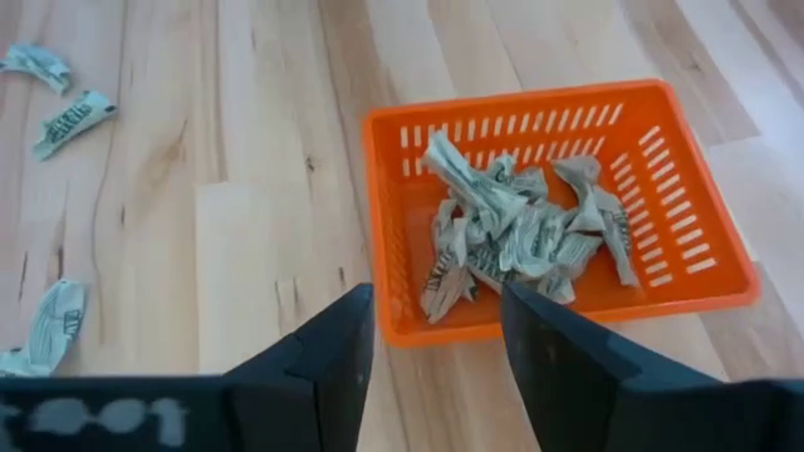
> If detections are sorted by top-left-origin y in descending order, which comes first, the pale green Stevia sachet at (91,108) or the pale green paper sachet at (32,362)?
the pale green paper sachet
> Is the pale green paper sachet at (32,362) more or less of a hazard to an arm working on the left side of the view than to one on the right?
more
> Looking from the bottom of the picture upward, is the pale green Stevia sachet at (91,108) seen later than the pale green paper sachet at (32,362)?
yes
